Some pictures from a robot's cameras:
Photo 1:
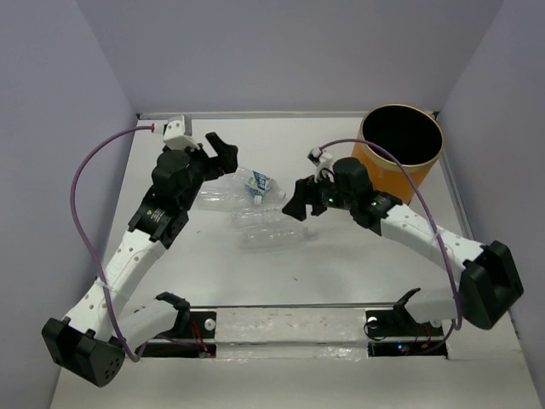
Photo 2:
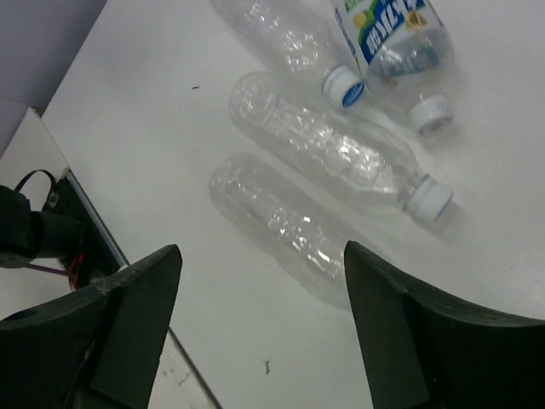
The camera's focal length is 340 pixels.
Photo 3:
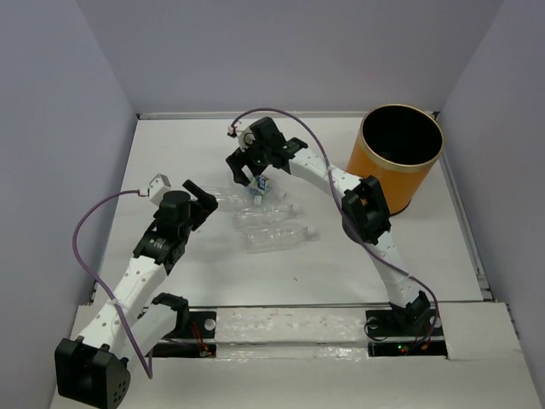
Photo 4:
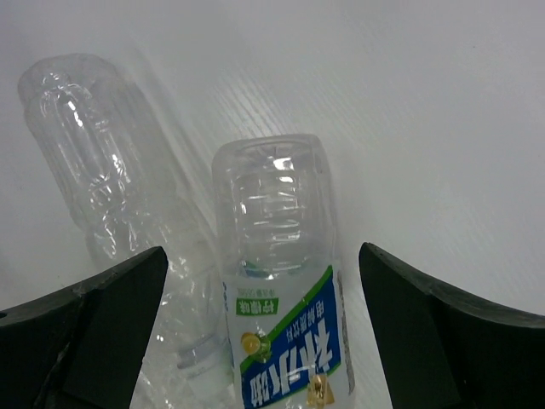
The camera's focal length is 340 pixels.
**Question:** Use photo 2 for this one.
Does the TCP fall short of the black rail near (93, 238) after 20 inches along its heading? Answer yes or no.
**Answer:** no

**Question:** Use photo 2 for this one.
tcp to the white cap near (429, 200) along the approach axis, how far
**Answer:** 2.8 inches

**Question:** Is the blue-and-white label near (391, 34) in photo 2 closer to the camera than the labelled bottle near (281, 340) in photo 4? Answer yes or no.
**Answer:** no

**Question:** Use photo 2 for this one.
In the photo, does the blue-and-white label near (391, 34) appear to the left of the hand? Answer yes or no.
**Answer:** no

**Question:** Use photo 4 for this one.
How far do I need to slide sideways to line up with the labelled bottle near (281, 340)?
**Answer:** 0.3 inches to the right

